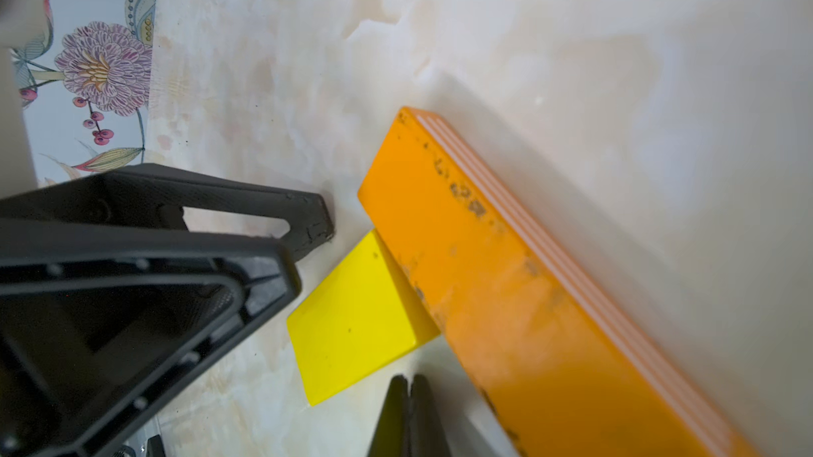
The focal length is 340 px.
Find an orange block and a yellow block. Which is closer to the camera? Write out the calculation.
Orange block: pixel (629, 448), depth ≈ 4.8 cm
Yellow block: pixel (360, 321), depth ≈ 8.8 cm
Comparison: 4.8 < 8.8
Answer: orange block
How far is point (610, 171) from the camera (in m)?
0.062
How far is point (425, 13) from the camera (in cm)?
9.0
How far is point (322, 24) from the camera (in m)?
0.125
